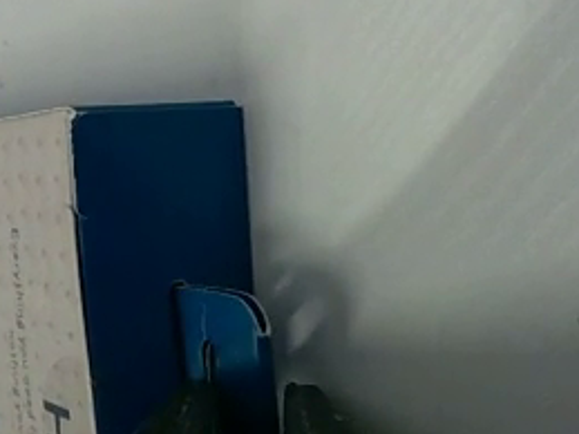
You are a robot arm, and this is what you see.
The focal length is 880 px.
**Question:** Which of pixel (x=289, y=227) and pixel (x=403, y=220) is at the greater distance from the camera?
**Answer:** Pixel (x=289, y=227)

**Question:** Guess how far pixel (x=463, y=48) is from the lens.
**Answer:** Approx. 11.6 centimetres

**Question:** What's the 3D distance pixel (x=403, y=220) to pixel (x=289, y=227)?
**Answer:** Approx. 2.6 centimetres

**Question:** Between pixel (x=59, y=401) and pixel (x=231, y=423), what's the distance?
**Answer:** Approx. 3.2 centimetres

